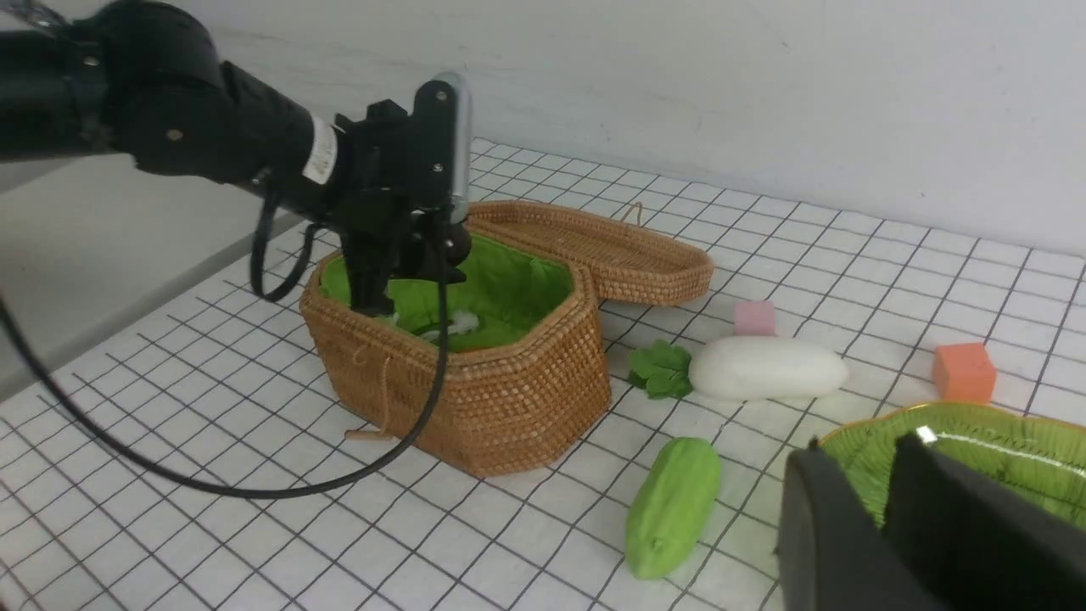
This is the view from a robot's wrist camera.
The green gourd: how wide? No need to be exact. 5 centimetres
